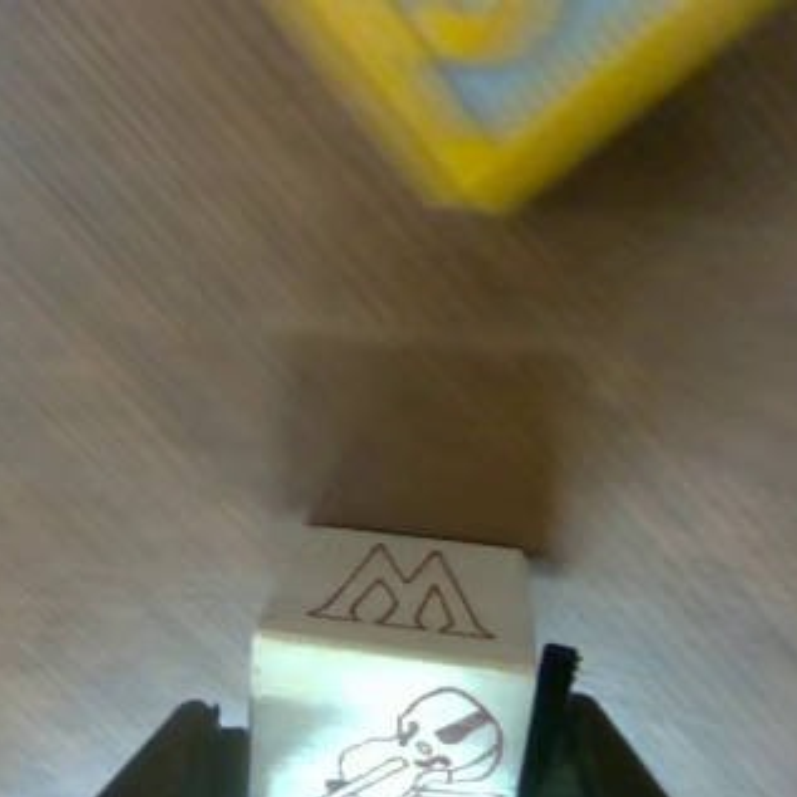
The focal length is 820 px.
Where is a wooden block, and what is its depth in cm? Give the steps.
Location: (395, 649)
Endpoints: (251, 680), (527, 719)
Span in the image = √((527 - 251)² + (719 - 680)²) = 279 px
Real span ≈ 3.0 cm
Depth = focal length · real span / span in the image = 820 · 3.0 / 279 = 8.8 cm
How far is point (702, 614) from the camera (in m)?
0.112
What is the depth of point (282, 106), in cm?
9.9
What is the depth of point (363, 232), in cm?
10.2
